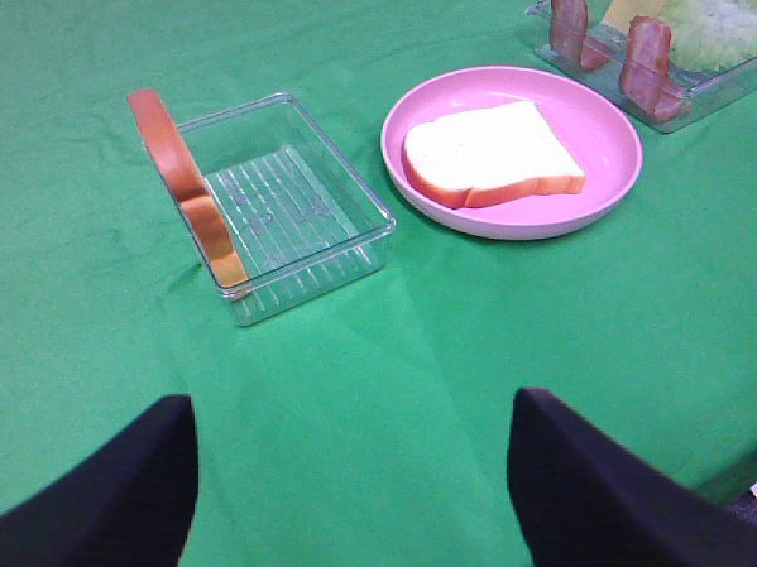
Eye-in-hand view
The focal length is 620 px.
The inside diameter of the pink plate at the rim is 199 millimeters.
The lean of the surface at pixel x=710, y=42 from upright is 42°.
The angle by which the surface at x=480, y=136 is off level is 1°.
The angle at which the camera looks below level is 50°.
